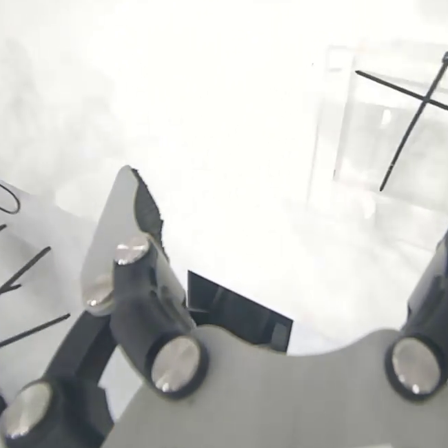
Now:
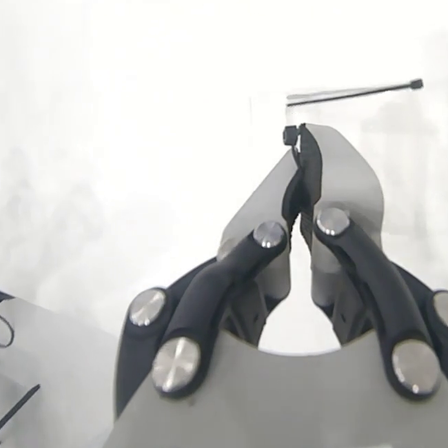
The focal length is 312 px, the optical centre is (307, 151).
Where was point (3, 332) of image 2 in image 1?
[8, 201]
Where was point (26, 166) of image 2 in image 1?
[26, 64]
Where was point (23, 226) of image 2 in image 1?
[32, 128]
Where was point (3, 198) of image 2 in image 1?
[3, 95]
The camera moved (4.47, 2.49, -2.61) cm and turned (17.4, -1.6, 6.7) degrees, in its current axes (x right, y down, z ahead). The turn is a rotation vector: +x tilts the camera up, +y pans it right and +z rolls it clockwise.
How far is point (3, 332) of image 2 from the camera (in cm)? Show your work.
In image 1: (8, 201)
Lens distortion: too large to triangulate
Depth ≈ 178.2 cm
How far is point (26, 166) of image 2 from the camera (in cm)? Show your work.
In image 1: (26, 64)
Lens distortion: too large to triangulate
Depth ≈ 35.3 cm
